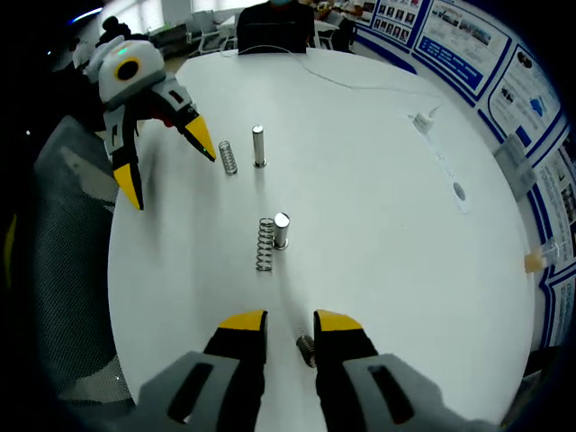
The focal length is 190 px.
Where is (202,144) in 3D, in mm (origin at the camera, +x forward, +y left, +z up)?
(155, 85, 74)

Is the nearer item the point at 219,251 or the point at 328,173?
the point at 219,251

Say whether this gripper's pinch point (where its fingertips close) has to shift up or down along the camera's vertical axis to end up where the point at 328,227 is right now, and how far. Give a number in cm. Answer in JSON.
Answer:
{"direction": "up", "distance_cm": 5.7}

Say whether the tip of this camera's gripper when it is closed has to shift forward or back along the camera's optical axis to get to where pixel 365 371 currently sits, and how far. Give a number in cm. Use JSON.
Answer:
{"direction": "back", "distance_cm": 8.0}

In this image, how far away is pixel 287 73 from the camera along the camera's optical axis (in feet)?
1.166

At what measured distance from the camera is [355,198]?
22.4cm

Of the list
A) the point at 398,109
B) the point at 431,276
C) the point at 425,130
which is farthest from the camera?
the point at 398,109

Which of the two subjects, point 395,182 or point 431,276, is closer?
point 431,276

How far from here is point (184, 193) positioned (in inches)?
8.11

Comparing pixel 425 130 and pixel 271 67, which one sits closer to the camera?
pixel 425 130

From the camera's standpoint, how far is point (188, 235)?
7.34 inches

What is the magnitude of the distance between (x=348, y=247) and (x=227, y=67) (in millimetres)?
529

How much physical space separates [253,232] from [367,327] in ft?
0.517

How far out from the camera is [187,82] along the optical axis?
1.079 ft

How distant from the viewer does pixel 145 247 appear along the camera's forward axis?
6.85 inches

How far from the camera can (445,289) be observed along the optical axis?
0.609ft

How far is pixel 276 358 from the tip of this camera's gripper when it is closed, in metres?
0.073

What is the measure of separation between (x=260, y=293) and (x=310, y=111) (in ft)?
0.963

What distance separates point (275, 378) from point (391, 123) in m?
0.448

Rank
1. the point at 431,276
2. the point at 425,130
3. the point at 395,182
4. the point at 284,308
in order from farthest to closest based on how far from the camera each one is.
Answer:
the point at 425,130
the point at 395,182
the point at 431,276
the point at 284,308

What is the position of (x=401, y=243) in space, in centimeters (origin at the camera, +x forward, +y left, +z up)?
(20.6, -13.7, -2.6)

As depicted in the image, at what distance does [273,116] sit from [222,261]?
0.234 meters

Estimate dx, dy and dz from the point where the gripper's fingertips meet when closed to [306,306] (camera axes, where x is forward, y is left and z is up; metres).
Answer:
(0.045, -0.011, -0.019)

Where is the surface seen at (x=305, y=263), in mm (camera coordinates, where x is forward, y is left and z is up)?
(187, -14, -41)

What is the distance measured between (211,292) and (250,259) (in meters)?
0.052

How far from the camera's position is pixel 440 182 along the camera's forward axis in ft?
0.858

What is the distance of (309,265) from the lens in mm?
187
